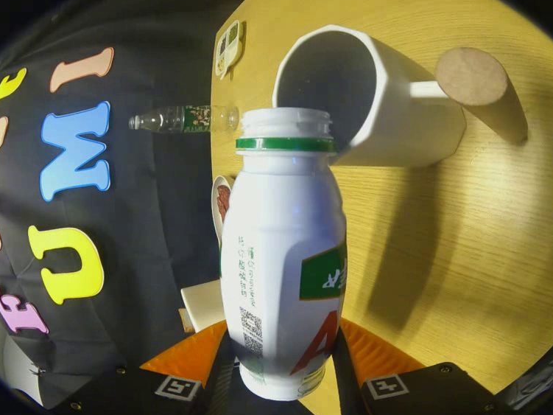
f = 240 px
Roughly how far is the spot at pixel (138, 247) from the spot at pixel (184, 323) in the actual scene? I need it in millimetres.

341 mm.

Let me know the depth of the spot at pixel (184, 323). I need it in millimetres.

487 mm.

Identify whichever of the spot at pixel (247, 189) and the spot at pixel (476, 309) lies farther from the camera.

The spot at pixel (476, 309).

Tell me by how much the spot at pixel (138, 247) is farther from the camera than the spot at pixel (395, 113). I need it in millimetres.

588 mm.

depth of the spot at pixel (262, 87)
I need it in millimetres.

369 mm.

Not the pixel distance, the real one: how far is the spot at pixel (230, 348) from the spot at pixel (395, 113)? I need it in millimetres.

158 mm.

